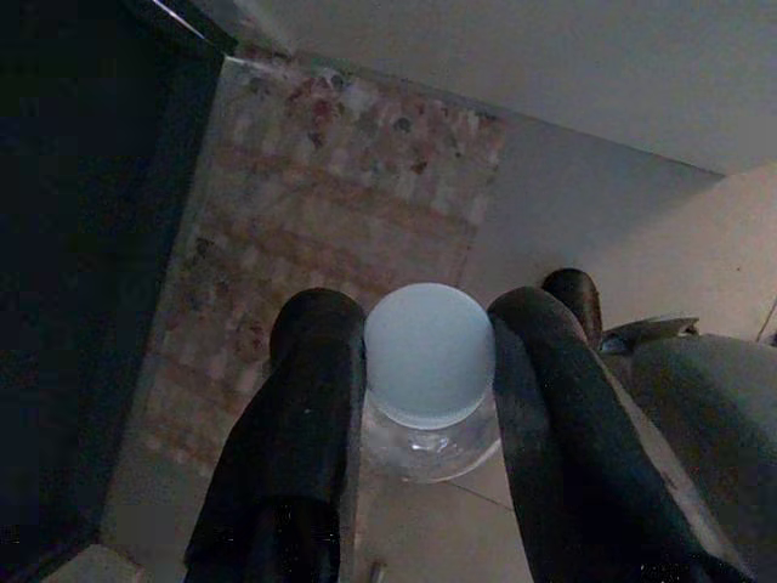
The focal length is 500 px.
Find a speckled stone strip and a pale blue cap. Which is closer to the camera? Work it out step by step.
Speckled stone strip: pixel (329, 255), depth ≈ 71.0 cm
Pale blue cap: pixel (431, 352), depth ≈ 9.5 cm
Comparison: 9.5 < 71.0
Closer to the camera: pale blue cap
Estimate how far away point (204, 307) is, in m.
0.766
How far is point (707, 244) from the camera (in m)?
0.597
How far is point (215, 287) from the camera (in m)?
0.758
